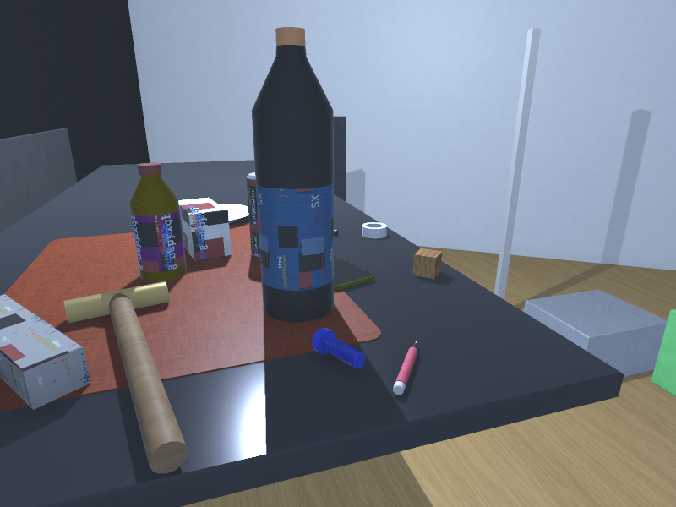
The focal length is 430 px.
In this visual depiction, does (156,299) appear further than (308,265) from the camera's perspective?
Yes

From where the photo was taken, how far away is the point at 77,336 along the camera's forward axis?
47.0 centimetres

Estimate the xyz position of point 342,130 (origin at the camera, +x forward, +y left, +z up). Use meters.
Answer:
(2.554, -0.027, 0.724)

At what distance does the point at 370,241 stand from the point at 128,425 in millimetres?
542

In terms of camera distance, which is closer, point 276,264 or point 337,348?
point 337,348

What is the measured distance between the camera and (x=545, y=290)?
268.0 centimetres

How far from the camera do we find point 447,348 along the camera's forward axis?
45.1cm

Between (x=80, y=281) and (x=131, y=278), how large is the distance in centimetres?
6.8

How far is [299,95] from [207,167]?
1.44 m

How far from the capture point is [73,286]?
0.60 meters

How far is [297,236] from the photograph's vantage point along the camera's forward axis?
46.9cm

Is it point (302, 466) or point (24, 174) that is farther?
point (24, 174)

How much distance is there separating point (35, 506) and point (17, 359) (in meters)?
0.13

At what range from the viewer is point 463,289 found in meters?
0.60

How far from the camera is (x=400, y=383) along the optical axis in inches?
14.91

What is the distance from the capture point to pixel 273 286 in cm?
49.6

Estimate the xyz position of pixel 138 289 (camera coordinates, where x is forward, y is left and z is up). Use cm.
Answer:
(52.8, 24.3, -4.4)

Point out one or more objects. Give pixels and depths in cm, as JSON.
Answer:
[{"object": "bottle", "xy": [294, 185], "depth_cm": 45.1}, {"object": "box", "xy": [204, 228], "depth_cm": 69.2}, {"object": "pen", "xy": [406, 370], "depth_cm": 39.7}]
